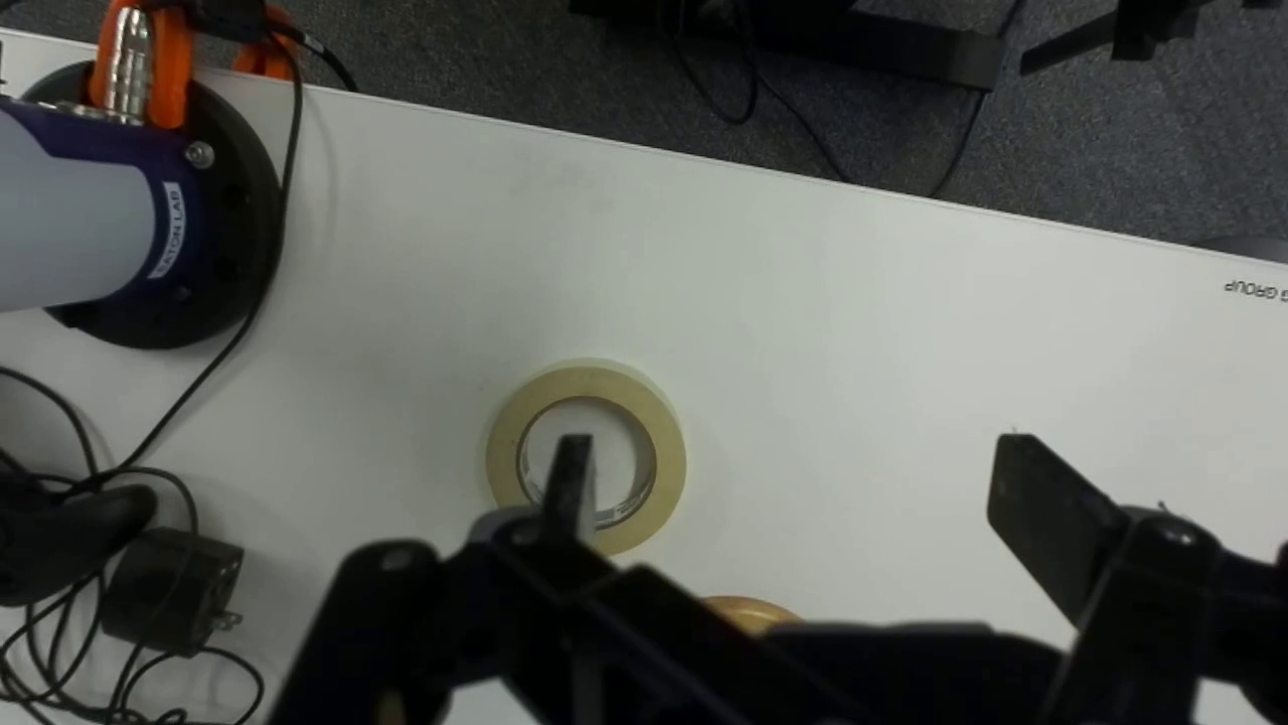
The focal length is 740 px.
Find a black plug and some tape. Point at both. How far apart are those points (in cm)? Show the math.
Black plug: at (176, 625), depth ≈ 42.5 cm
Tape: at (601, 381), depth ≈ 42.7 cm
Offset in the image plane ≈ 28.2 cm
Depth offset = 42.7 - 42.5 = 0.2 cm
Distance = √(offset in the image plane² + depth offset²) = √(28.2² + 0.2²) = 28.2 cm
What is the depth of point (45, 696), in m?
0.469
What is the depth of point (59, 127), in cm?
31.9
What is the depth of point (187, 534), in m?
0.454
